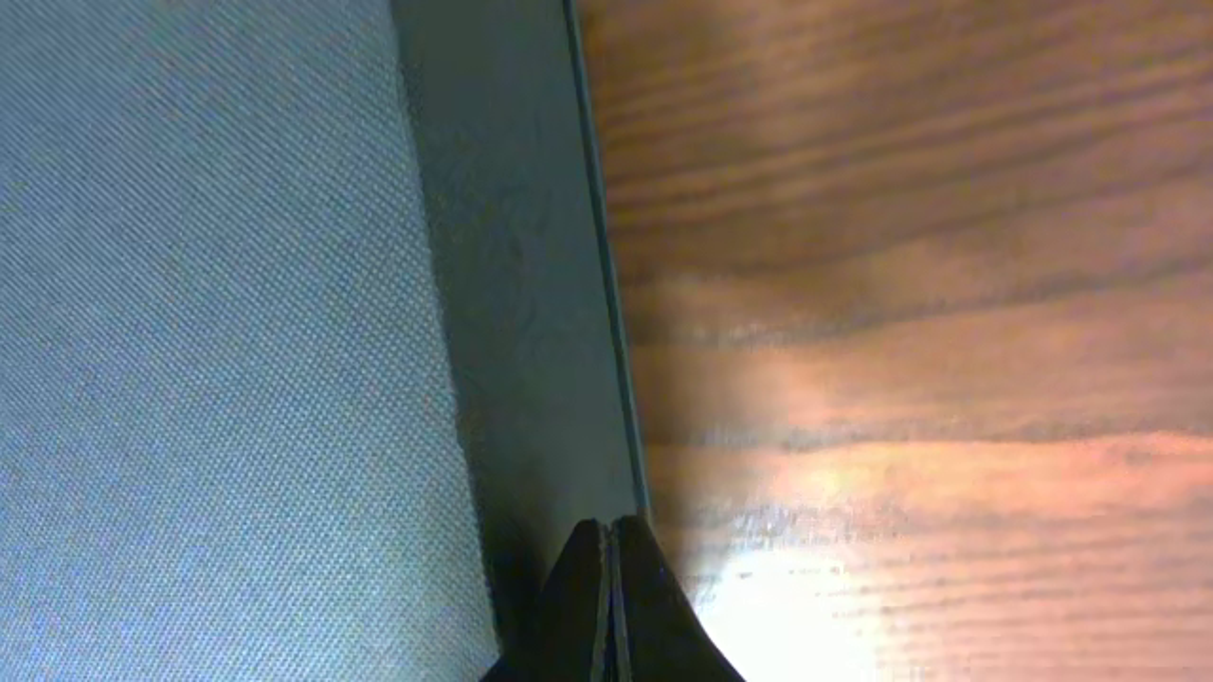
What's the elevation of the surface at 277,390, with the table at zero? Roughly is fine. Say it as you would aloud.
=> seventy-four millimetres
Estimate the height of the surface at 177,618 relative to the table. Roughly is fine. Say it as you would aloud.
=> seventy-three millimetres
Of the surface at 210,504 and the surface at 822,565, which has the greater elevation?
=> the surface at 210,504
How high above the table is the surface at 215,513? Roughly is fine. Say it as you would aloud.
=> seventy-four millimetres
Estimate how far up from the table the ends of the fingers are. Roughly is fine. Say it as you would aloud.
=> sixty millimetres
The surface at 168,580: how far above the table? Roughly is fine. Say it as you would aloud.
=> seventy-three millimetres
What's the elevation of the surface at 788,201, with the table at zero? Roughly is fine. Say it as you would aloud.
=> zero millimetres
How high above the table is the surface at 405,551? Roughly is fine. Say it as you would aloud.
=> seventy-three millimetres
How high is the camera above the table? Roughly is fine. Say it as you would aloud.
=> one hundred forty-seven millimetres
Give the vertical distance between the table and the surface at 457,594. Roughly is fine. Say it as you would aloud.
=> seventy-three millimetres
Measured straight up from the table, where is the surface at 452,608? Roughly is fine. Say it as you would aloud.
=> seventy-three millimetres
